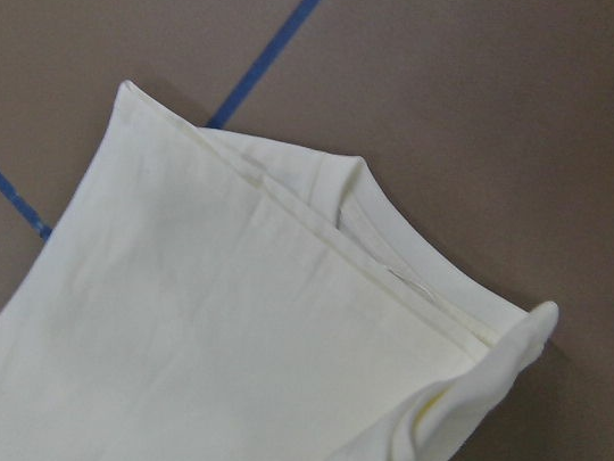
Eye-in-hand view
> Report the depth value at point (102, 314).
14.5 in.
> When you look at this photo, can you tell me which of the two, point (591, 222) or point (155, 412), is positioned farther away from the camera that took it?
Point (155, 412).
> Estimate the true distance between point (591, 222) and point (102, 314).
12.3 in.
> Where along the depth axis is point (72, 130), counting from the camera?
15.0 in.
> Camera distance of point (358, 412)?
12.2 in.
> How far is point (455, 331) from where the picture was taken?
11.5 in.
